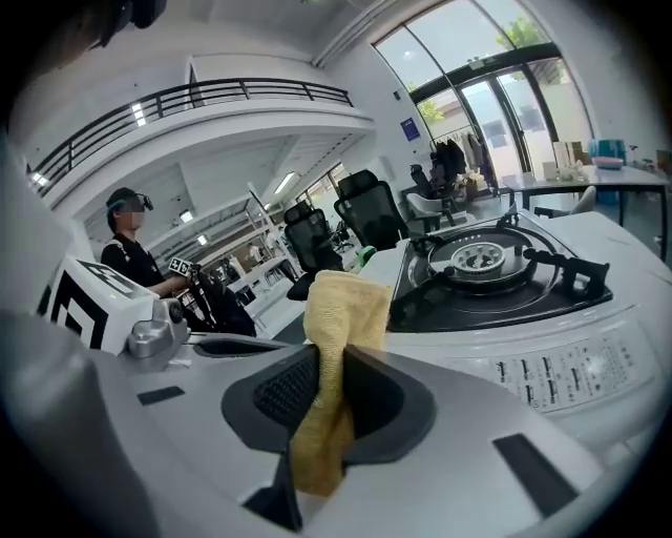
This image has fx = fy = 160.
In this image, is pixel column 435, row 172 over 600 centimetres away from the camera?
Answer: No
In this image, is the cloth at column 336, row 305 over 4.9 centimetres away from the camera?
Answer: Yes
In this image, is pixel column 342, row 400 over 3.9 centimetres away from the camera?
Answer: Yes
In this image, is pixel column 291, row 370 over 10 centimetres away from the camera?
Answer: No
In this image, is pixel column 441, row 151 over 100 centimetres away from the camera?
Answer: Yes
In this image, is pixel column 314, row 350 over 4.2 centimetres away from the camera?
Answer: Yes
